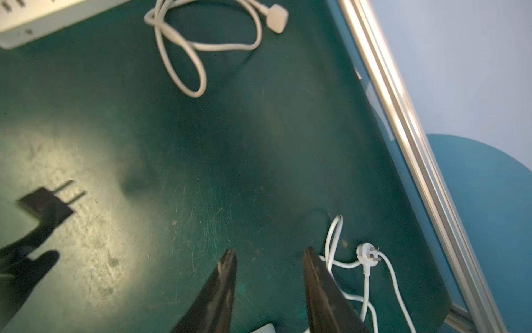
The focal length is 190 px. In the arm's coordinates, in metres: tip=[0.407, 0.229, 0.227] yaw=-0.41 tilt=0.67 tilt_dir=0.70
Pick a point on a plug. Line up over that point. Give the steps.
Plug: pixel (278, 13)
Going straight down, the gripper lands at: (222, 209)
Gap right in the image ≈ 0.079 m
Gap up in the image ≈ 0.311 m
Image right, in the arm's axes = (cos(yaw), sin(yaw)) = (cos(-0.41), sin(-0.41)) = (0.917, -0.399)
Image up, in the arm's axes = (-sin(yaw), cos(yaw)) = (0.399, 0.917)
Move = gap right × image right + gap up × image up = 0.079 × (0.917, -0.399) + 0.311 × (0.399, 0.917) = (0.197, 0.254) m
New position = tip + move = (0.407, 0.229) + (0.197, 0.254) = (0.604, 0.483) m
Distance to move = √(0.197² + 0.254²) = 0.321 m
Lined up before moving (within 0.02 m)? 0.321 ≥ 0.02, so no
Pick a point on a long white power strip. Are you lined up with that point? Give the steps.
Long white power strip: pixel (59, 15)
Going straight down, the gripper lands at: (222, 209)
Gap right in the image ≈ -0.219 m
Gap up in the image ≈ 0.238 m
Image right, in the arm's axes = (cos(yaw), sin(yaw)) = (cos(-0.41), sin(-0.41)) = (0.917, -0.399)
Image up, in the arm's axes = (-sin(yaw), cos(yaw)) = (0.399, 0.917)
Move = gap right × image right + gap up × image up = -0.219 × (0.917, -0.399) + 0.238 × (0.399, 0.917) = (-0.106, 0.306) m
New position = tip + move = (0.407, 0.229) + (-0.106, 0.306) = (0.301, 0.535) m
Distance to move = √((-0.106)² + 0.306²) = 0.324 m
Lined up (within 0.02 m)? 0.324 ≥ 0.02, so no
